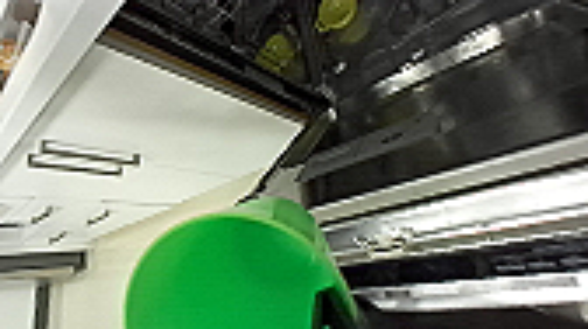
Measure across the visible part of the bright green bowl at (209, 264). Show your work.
Real size ≈ 9.2 cm
Endpoints: (138, 264), (334, 264)
Apparent size = 334 - 138 = 196 px
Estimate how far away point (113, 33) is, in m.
0.52
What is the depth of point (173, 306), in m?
0.16
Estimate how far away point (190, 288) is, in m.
0.17
